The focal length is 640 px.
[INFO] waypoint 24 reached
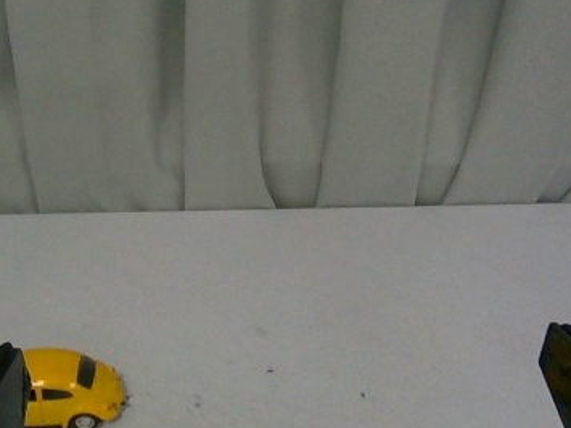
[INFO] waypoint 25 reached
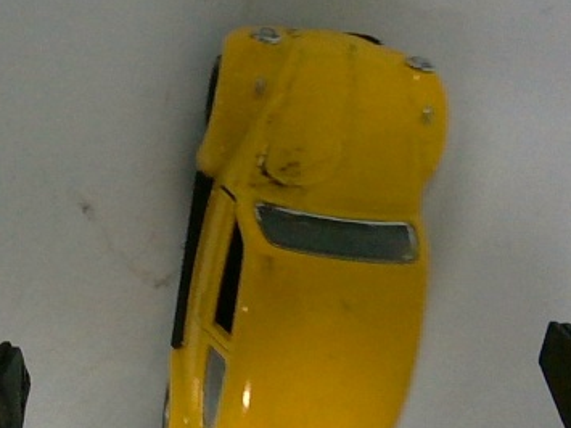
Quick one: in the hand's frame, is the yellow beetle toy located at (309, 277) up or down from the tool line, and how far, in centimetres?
0.9cm up
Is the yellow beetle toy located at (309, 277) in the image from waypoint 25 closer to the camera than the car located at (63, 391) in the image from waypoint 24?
Yes
